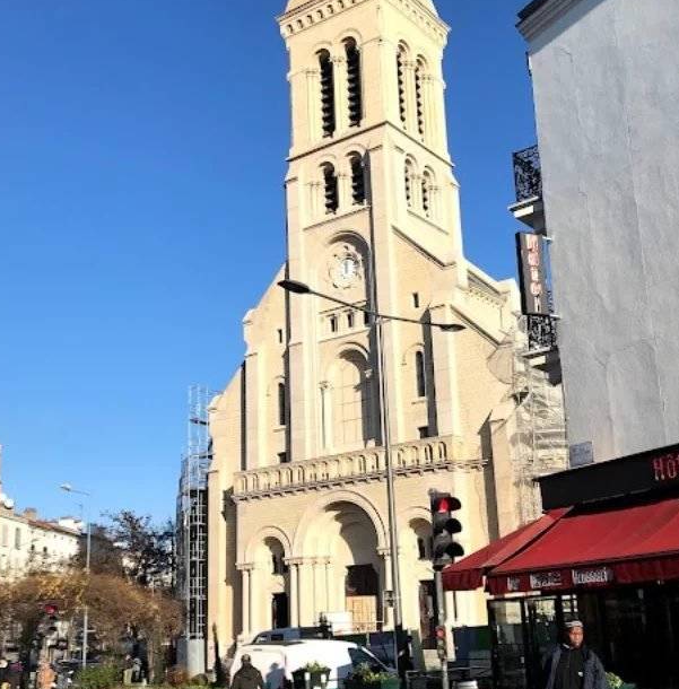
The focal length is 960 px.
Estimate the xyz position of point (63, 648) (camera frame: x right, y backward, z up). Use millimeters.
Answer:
(-16477, -58234, -18221)

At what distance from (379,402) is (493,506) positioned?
6.41 meters

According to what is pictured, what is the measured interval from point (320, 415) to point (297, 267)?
22.3ft

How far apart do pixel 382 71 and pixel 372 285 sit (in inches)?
381

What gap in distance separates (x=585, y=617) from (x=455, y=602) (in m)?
20.4

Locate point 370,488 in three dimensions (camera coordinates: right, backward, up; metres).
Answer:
(1.15, -36.03, -5.39)

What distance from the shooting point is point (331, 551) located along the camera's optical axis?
37949 millimetres

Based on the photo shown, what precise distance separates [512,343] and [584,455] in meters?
20.0

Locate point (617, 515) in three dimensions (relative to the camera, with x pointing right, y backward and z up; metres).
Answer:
(3.74, -12.83, -2.30)

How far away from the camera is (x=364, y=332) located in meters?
38.7

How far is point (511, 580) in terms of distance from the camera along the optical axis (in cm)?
1244

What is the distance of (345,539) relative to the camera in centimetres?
3815

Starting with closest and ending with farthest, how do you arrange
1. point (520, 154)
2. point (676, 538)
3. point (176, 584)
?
1. point (676, 538)
2. point (520, 154)
3. point (176, 584)

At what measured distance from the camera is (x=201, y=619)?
141 feet

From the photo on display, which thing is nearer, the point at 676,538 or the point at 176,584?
the point at 676,538

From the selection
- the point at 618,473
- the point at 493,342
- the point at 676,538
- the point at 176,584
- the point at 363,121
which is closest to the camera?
the point at 676,538

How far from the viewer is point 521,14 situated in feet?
55.8

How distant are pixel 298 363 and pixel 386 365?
4584mm

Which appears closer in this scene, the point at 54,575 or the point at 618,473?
the point at 618,473

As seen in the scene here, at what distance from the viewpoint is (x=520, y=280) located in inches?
635

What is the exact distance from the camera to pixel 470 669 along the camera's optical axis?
18.6m

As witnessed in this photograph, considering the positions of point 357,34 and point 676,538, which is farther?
point 357,34

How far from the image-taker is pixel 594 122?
15165 millimetres
